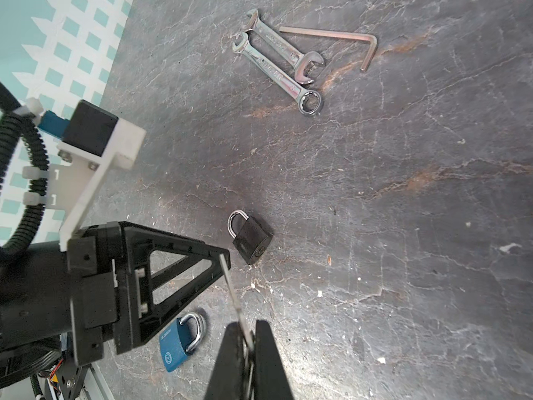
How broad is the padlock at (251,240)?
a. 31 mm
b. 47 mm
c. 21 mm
a. 31 mm

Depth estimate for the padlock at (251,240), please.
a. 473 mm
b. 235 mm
b. 235 mm

